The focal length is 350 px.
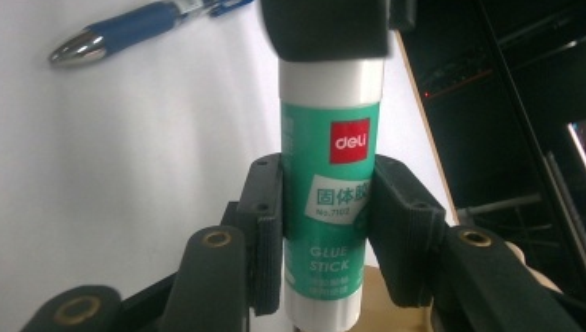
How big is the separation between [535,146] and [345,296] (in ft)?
3.661

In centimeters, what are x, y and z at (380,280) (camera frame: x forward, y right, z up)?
(14.7, 3.7, -4.8)

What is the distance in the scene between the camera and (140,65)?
135mm

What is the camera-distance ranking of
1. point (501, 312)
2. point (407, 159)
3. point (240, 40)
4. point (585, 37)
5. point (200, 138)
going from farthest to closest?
1. point (585, 37)
2. point (407, 159)
3. point (240, 40)
4. point (200, 138)
5. point (501, 312)

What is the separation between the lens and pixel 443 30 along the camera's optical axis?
1340mm

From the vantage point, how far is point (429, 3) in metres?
1.299

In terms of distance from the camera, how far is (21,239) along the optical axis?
0.090 meters

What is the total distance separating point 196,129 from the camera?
0.147m

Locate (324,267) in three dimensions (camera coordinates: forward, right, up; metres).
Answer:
(0.090, 0.008, -0.026)

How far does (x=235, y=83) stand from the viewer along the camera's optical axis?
0.580 ft

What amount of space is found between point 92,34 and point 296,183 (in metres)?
0.088

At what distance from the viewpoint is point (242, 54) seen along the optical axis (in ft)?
0.618

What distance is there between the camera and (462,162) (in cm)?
172.0

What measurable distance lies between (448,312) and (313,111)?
5.0cm

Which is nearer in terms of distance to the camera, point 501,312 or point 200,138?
point 501,312

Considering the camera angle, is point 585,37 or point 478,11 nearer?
point 478,11

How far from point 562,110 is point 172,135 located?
6.473 ft

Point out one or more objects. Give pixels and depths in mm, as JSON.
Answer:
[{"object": "blue pen", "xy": [150, 18], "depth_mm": 133}, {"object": "green Deli glue stick", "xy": [326, 208], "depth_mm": 84}]
